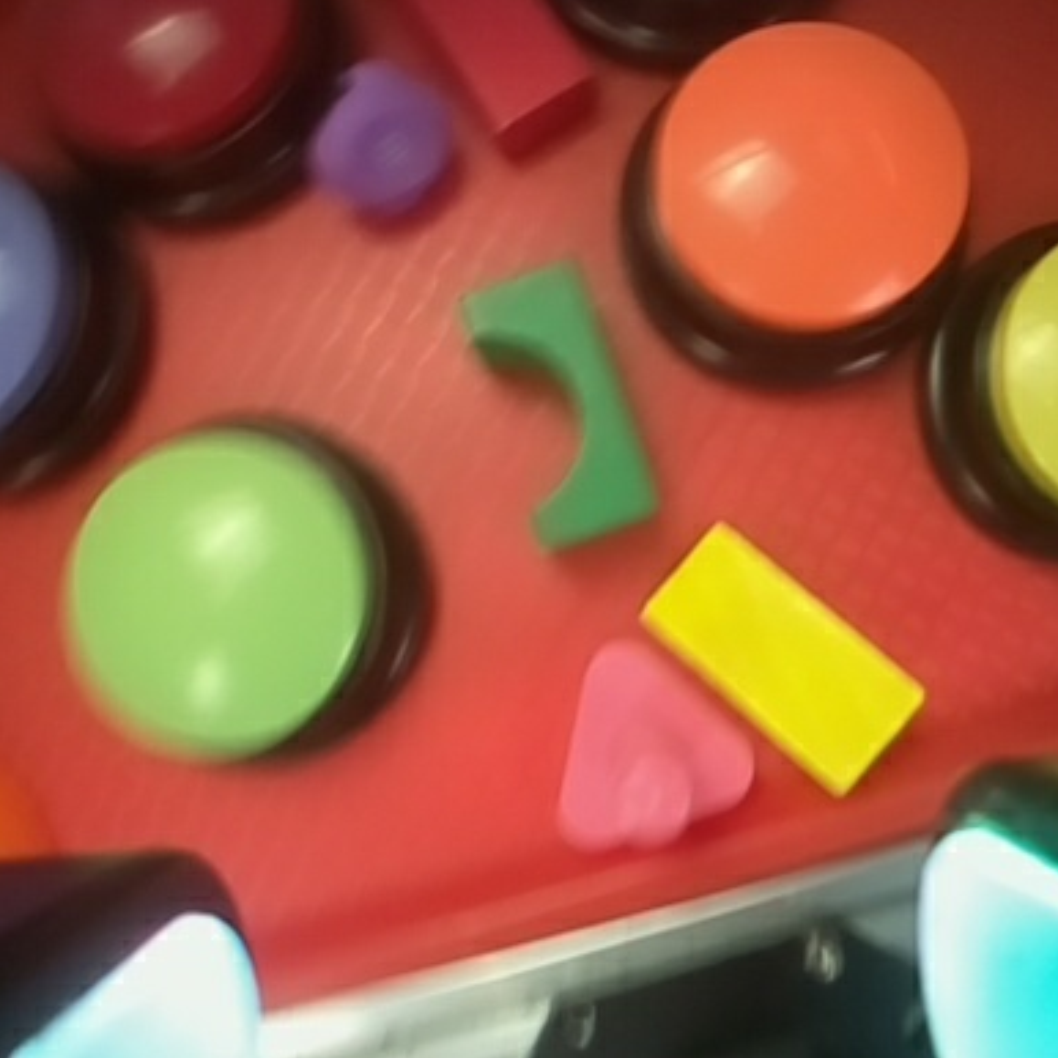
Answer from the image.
Is the orange button at x=809, y=149's width under 32 mm?
(A) Yes
(B) No

(B)

Camera-to-tray range?
(A) 237 mm
(B) 164 mm

(A)

